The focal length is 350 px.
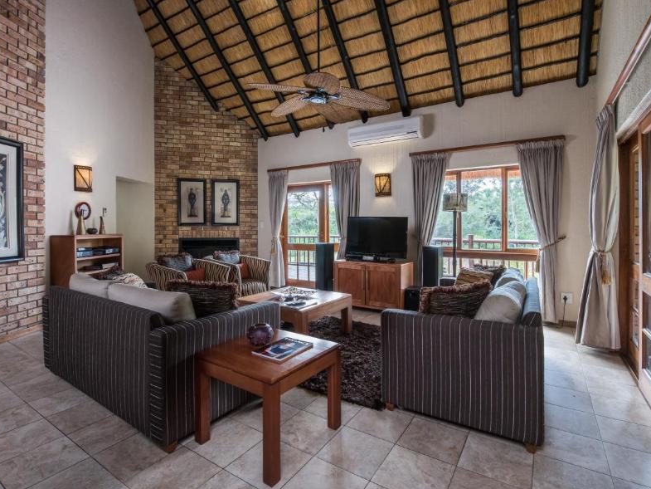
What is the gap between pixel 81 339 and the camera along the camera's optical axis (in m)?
2.50

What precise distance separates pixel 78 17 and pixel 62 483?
216 inches

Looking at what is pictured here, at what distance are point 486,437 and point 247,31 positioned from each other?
17.7ft

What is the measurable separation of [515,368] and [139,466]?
6.73ft

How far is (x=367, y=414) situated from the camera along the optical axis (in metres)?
2.36

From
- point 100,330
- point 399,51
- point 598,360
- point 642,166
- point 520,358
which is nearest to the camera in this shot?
point 520,358

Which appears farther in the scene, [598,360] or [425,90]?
[425,90]

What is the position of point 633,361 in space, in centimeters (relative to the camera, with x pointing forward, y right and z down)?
(310, 265, 100)

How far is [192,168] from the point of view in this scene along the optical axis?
251 inches

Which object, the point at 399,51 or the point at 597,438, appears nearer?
the point at 597,438

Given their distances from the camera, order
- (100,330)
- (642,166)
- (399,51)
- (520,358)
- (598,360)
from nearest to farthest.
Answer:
(520,358), (100,330), (642,166), (598,360), (399,51)

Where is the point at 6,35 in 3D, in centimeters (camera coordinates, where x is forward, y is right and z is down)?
(364, -339, -223)

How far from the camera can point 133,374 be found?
2086 mm

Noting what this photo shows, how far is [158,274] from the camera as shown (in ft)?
14.6

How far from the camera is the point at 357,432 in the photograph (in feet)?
7.13

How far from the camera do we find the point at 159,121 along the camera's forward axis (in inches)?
241

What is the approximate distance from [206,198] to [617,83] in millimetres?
5916

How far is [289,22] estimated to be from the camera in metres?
4.55

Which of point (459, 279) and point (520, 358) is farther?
point (459, 279)

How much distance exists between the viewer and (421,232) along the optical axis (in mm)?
5229

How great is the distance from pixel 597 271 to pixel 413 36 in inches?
133

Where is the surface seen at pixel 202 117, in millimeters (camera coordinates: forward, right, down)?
(6408, -2266, -2354)

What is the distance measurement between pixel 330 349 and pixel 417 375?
61 cm
